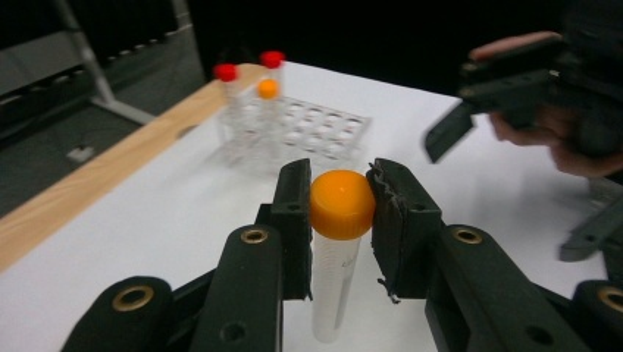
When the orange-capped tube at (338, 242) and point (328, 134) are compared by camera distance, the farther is point (328, 134).
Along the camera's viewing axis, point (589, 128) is 20.7cm out.
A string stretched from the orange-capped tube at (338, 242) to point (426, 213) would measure 3.1cm.
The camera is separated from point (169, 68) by 196.8cm.
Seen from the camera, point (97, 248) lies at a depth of 30.8cm.
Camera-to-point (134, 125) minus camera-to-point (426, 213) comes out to 142.6cm.
